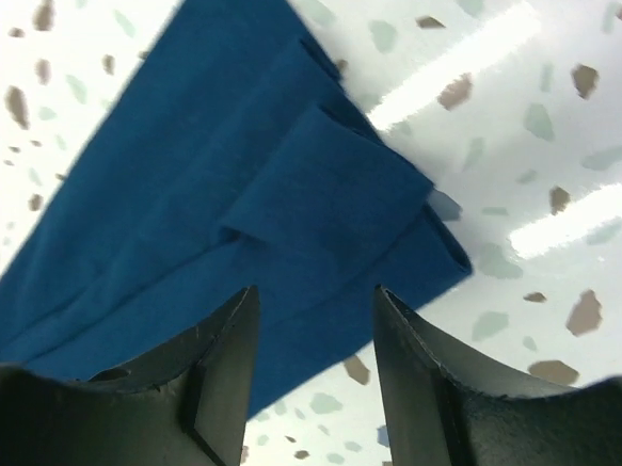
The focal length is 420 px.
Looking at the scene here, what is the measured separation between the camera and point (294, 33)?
0.638 feet

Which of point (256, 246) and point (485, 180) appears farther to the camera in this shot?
point (256, 246)

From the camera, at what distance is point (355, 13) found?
186 millimetres

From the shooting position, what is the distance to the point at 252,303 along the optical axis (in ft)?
0.44

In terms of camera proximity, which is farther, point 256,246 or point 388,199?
point 256,246

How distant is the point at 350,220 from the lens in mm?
197

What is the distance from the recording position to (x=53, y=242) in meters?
0.27

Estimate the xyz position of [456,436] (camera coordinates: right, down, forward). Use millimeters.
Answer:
(21, 30, 59)

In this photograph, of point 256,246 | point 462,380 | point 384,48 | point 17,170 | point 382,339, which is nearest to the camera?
point 462,380

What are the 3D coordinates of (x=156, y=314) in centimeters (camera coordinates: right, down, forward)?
(-8.8, 4.6, 23.8)

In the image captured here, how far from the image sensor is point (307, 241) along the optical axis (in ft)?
0.67

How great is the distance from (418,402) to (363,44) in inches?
6.26

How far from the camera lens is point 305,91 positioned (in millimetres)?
188

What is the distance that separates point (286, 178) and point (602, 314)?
15.5cm

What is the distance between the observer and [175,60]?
0.21 metres

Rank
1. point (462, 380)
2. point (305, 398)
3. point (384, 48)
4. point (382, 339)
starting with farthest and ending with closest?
point (305, 398) > point (384, 48) > point (382, 339) > point (462, 380)

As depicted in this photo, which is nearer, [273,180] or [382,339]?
[382,339]

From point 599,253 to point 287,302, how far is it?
0.15 m

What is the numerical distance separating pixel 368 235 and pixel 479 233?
0.05 m

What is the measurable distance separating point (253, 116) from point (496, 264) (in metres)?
0.13

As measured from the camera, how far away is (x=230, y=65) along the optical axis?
8.18 inches

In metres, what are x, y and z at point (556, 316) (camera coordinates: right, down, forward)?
(0.114, 0.039, 0.190)

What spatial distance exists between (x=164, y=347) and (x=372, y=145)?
130 millimetres
